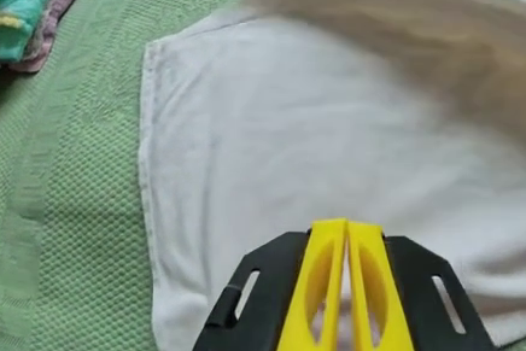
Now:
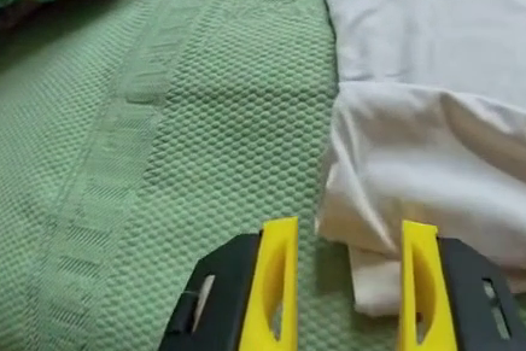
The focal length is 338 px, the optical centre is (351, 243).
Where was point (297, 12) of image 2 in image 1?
[138, 111]
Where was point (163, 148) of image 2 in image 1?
[47, 264]
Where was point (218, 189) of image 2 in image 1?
[86, 304]
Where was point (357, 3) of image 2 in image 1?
[184, 98]
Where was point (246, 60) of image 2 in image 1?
[96, 176]
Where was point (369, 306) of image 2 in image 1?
out of view
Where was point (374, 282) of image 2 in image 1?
out of view
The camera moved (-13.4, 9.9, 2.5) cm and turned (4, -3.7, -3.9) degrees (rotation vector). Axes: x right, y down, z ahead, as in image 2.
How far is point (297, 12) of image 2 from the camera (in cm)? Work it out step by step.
Same point in image 1: (138, 111)
Lens distortion: too large to triangulate
Estimated depth ≈ 28.5 cm
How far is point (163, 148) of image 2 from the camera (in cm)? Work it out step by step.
Same point in image 1: (47, 264)
Lens distortion: too large to triangulate
Estimated depth ≈ 25.1 cm
